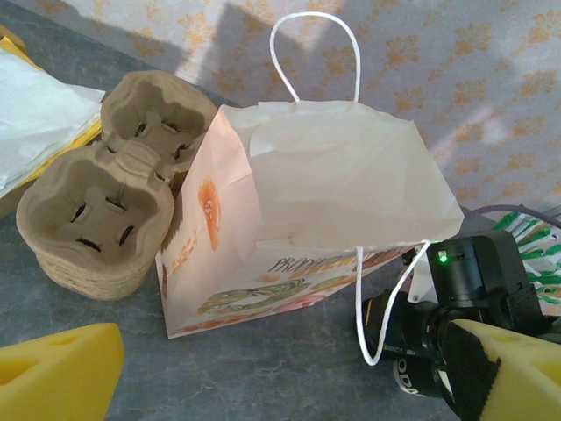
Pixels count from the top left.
Lining my fingers up with the printed paper bag seen at column 294, row 183 takes a sideways move of 15 millimetres to the right.
For the fingertips to be even with the printed paper bag seen at column 294, row 183, the arm must advance 289 millimetres.
